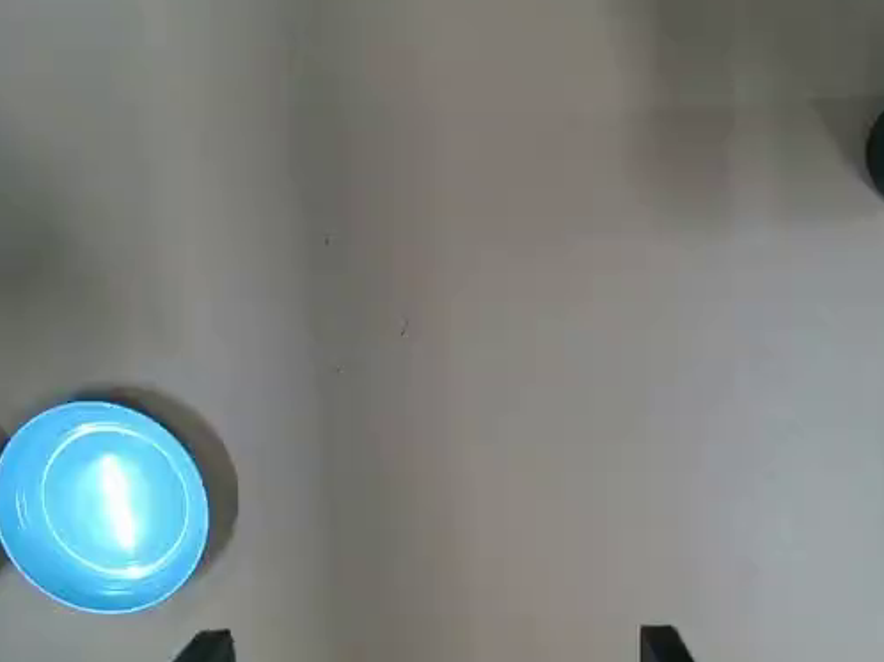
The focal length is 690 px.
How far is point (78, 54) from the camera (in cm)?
57.7
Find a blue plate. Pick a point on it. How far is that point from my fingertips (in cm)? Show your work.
Where the fingertips would meet: at (443, 630), depth ≈ 15.6 cm
Blue plate: at (102, 519), depth ≈ 63.9 cm
Ahead = object depth - fingertip depth = 63.9 - 15.6 = 48.3 cm
Right of the fingertips ≈ -34.7 cm
Down from the fingertips ≈ 6.6 cm
Total distance = √(ahead² + right² + down²) = √(48.3² + (-34.7)² + 6.6²) = 59.8 cm
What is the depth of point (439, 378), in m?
0.61
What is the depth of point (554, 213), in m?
0.58
